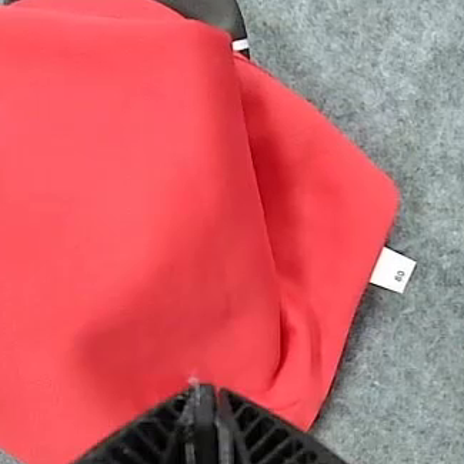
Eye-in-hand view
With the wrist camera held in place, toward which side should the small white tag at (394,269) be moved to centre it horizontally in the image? left
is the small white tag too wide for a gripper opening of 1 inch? no
